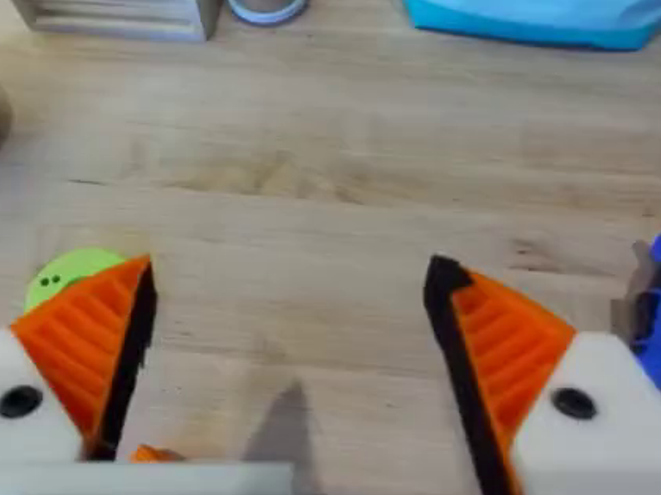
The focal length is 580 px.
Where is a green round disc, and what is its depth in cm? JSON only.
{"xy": [81, 262], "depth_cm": 44.1}
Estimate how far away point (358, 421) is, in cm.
40.0
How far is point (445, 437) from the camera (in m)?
0.39
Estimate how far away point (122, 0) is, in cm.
54.5
